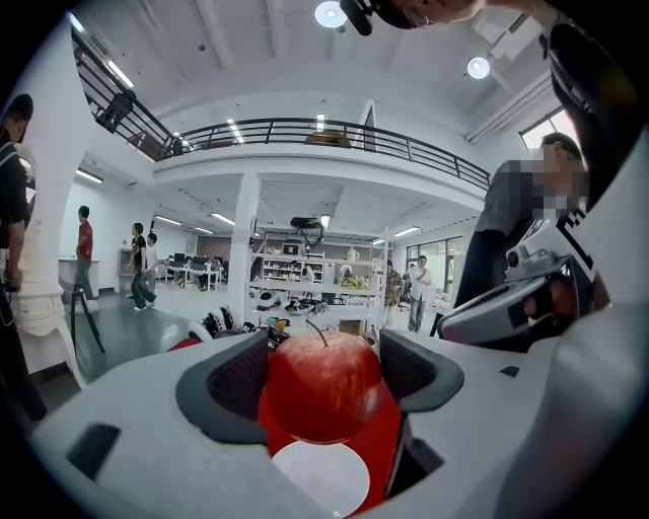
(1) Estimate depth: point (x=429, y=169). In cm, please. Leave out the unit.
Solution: 211.2
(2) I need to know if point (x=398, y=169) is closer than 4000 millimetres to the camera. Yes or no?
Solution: yes
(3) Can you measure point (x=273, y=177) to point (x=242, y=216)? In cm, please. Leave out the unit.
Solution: 77.2
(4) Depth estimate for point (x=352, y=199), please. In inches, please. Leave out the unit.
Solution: 130.4
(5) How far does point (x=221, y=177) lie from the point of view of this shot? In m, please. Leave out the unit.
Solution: 2.108
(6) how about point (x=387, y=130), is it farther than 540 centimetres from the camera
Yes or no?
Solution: no
